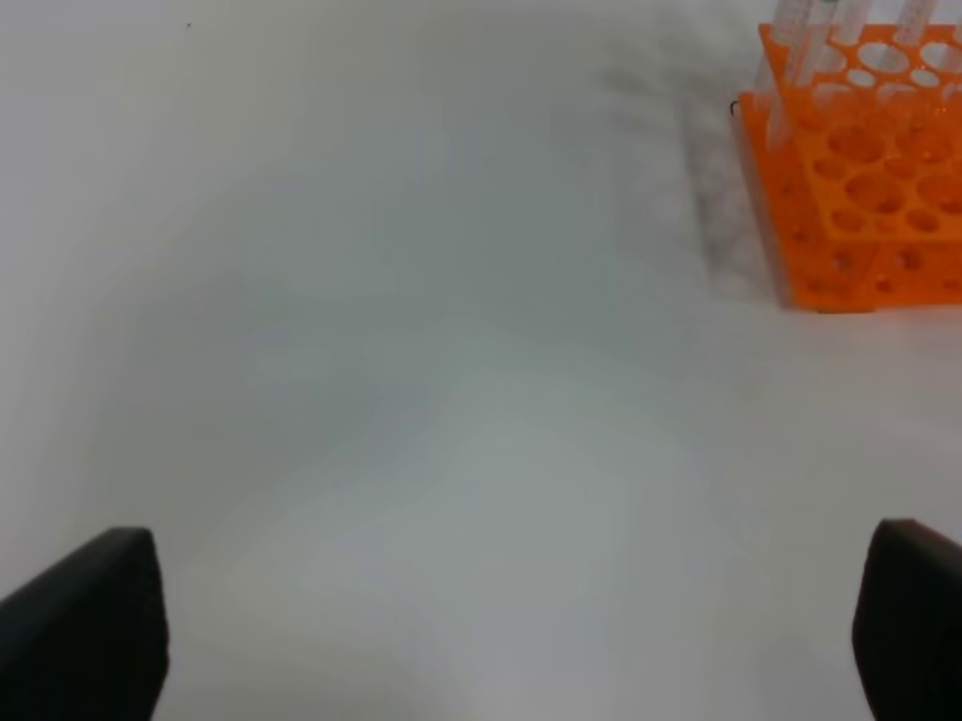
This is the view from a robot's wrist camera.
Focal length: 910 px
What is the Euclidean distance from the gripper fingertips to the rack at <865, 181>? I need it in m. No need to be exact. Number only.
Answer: 0.34
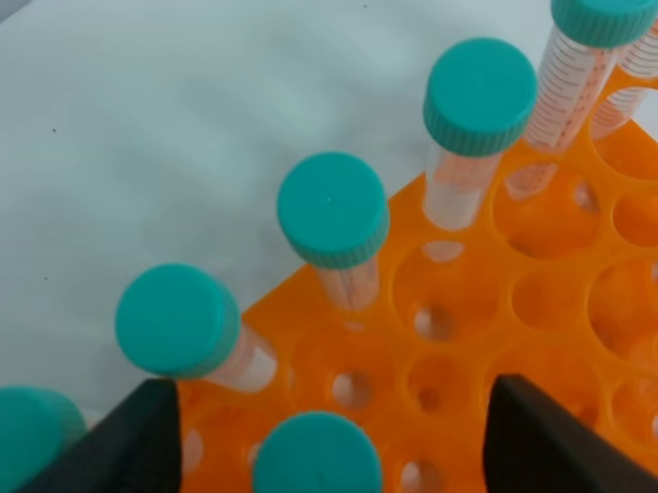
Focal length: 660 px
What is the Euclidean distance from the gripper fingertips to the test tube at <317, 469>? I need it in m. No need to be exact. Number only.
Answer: 0.02
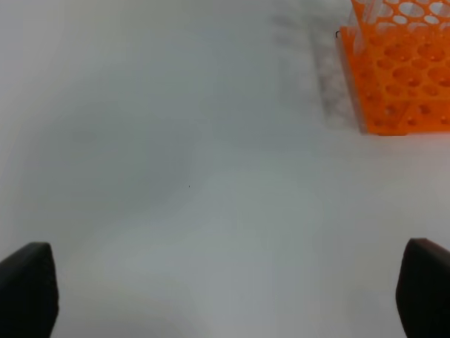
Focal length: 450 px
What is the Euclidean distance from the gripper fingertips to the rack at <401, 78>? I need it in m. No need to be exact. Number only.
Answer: 0.34
